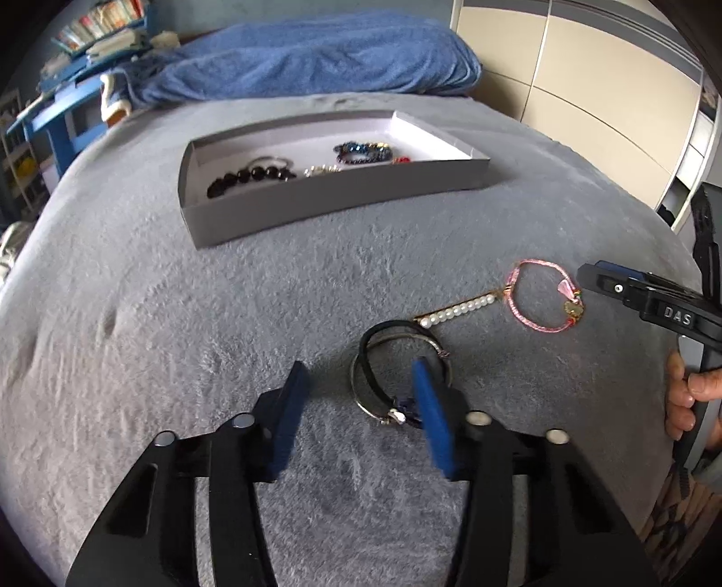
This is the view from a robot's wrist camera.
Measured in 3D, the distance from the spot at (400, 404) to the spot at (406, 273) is 8.5 centimeters.
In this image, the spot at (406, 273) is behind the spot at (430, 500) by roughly 8.3 centimeters.
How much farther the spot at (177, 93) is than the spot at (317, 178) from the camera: 37.2 centimeters.
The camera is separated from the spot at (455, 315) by 15.5 centimeters.
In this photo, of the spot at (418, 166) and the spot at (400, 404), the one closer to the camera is the spot at (400, 404).
